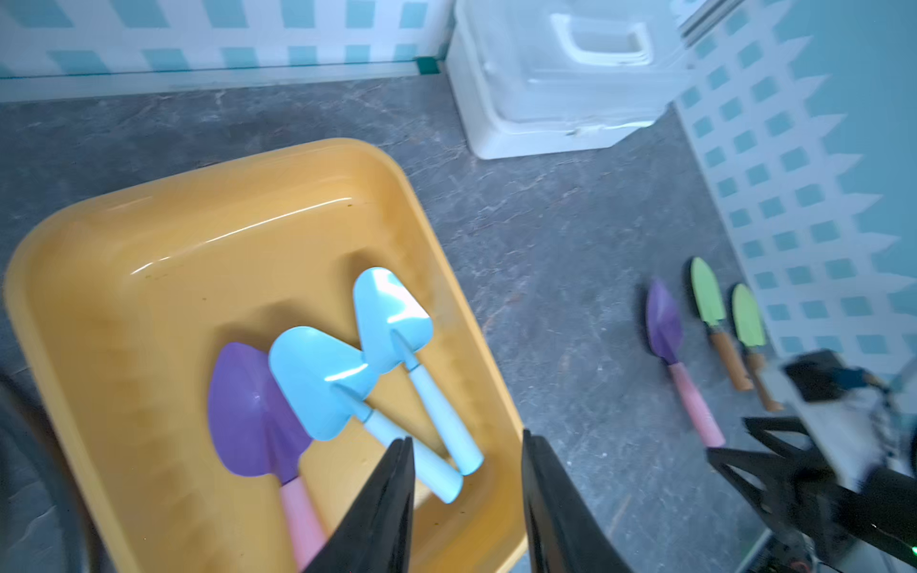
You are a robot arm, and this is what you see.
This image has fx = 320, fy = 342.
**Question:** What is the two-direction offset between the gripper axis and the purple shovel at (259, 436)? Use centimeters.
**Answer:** 16.2 cm to the left, 13.2 cm down

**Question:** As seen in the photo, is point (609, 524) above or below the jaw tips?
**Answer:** below

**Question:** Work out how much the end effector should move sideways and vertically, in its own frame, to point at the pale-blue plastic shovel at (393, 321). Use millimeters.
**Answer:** 67 mm to the left, 87 mm down

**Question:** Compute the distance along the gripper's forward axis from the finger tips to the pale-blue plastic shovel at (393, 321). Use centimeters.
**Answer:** 19.8 cm

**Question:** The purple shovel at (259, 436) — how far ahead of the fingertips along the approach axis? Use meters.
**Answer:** 0.112 m

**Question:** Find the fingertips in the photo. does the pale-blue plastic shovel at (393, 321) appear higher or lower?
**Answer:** higher

